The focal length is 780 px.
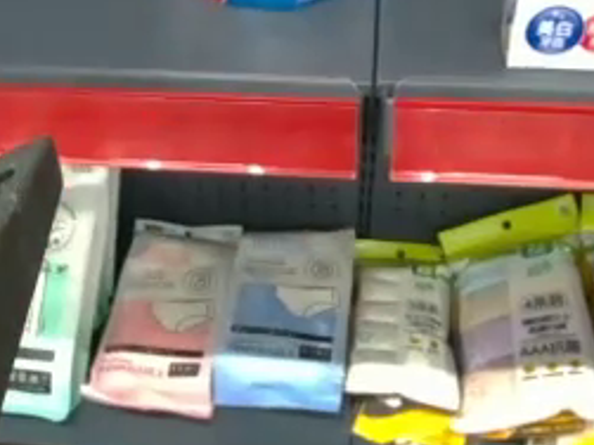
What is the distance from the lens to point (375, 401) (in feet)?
2.376

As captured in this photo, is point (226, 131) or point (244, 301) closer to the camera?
point (226, 131)

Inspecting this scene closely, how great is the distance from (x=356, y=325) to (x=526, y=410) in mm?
173

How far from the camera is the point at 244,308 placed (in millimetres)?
753

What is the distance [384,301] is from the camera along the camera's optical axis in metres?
0.767

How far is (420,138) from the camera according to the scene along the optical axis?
14.16 inches

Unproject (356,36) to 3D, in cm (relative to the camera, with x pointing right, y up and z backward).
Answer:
(2.9, 9.4, -39.5)

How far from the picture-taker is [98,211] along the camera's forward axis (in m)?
0.742

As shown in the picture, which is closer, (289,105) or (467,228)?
(289,105)

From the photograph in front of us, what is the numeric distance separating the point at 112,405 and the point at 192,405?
7.8 centimetres

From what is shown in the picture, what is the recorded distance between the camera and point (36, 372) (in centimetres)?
71.4

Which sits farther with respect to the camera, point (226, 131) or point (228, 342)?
point (228, 342)

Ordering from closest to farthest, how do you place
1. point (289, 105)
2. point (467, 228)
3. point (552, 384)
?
1. point (289, 105)
2. point (552, 384)
3. point (467, 228)

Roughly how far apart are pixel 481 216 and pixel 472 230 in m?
0.027

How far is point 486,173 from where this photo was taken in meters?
0.363

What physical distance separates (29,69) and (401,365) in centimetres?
44.6

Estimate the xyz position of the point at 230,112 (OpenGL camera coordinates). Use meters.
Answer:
(-0.031, 0.052, -0.365)

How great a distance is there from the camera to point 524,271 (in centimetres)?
74.9

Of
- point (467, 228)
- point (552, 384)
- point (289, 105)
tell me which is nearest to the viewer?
point (289, 105)

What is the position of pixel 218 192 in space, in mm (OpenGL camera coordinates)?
(-83, 32, -827)

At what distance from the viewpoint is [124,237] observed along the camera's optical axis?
0.856m

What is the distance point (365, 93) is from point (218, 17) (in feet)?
0.324

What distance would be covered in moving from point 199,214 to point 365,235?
178 millimetres
